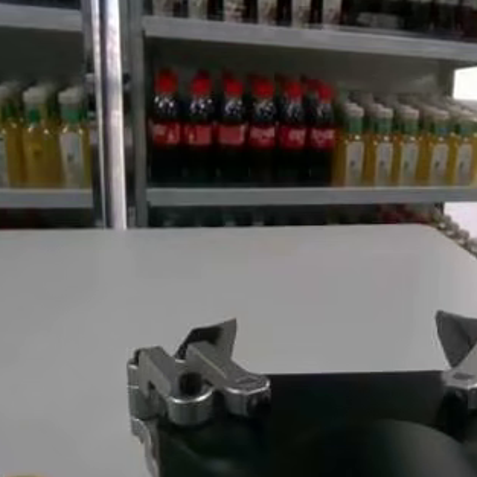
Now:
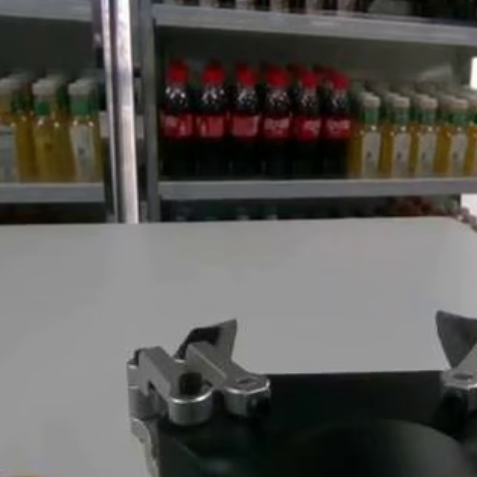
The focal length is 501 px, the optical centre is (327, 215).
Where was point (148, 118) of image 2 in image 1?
[137, 125]
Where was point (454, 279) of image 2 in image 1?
[427, 283]
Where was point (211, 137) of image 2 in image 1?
[198, 145]
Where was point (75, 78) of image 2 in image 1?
[65, 86]
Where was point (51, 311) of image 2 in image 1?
[43, 312]
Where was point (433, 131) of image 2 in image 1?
[415, 141]
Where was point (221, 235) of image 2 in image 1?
[207, 241]
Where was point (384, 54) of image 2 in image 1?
[369, 65]
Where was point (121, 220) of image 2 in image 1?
[109, 225]
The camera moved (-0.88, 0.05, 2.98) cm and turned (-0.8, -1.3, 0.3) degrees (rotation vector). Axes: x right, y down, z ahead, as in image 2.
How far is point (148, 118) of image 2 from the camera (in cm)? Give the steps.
Same point in image 1: (137, 125)
Lens distortion: small
Corrected for the turn = (137, 125) rotated by (0.8, 1.3, -0.3) degrees = (149, 120)
Shift in y = 120 − 118 = 2 px, too small to triangulate
Estimated depth ≈ 102.0 cm
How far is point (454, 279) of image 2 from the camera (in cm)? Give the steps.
Same point in image 1: (427, 283)
Lens distortion: small
Corrected for the turn = (427, 283) rotated by (0.8, 1.3, -0.3) degrees = (439, 276)
Shift in x = 439 − 454 = -15 px
Pixels from centre = 439 − 327 = 112 px
Depth = (focal length × move right − pixels from centre × move ahead) ÷ shift = (501 × (-0.88) − 112 × 2.98) ÷ (-15) = (-440.88 − 333.76) ÷ (-15) = -774.64 ÷ (-15) = 51.6 cm
